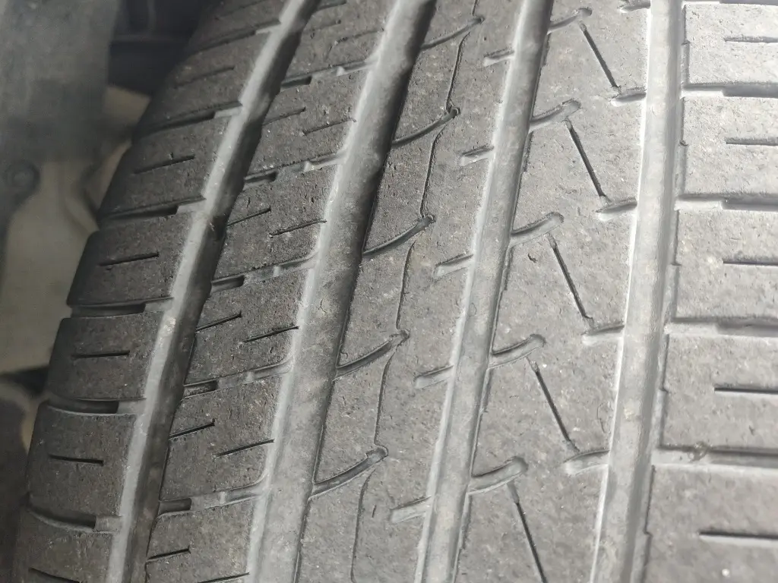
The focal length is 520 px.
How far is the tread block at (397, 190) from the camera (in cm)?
13.3
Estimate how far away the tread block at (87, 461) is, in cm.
14.1
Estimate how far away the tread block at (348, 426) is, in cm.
12.1
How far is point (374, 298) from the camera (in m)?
0.122
